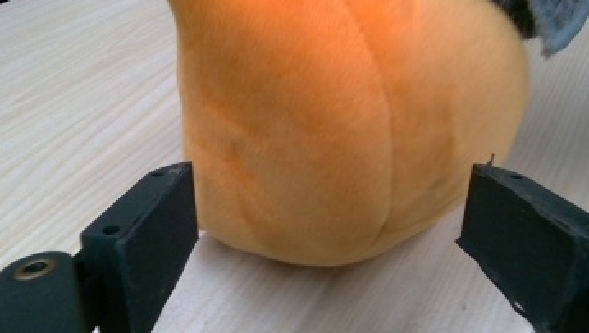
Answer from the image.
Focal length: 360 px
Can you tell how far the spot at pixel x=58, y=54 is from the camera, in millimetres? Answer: 272
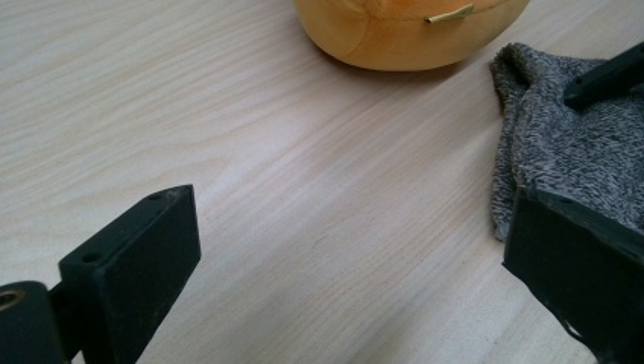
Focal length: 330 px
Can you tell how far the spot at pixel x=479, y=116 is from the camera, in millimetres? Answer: 190
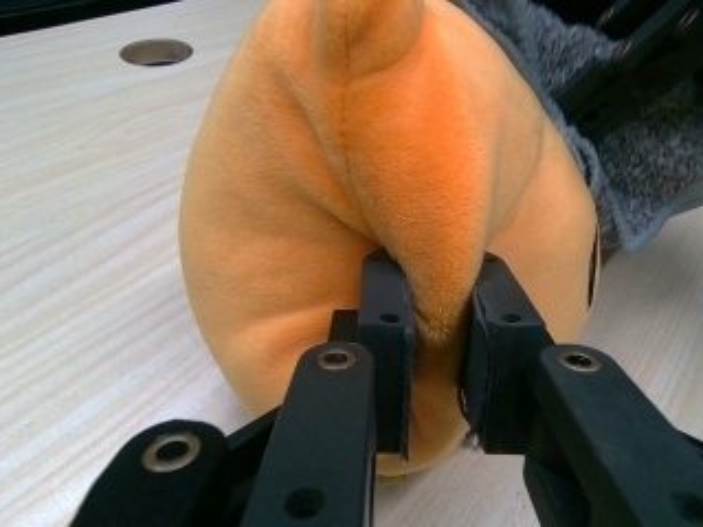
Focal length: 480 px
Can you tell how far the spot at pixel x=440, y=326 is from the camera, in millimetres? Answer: 88
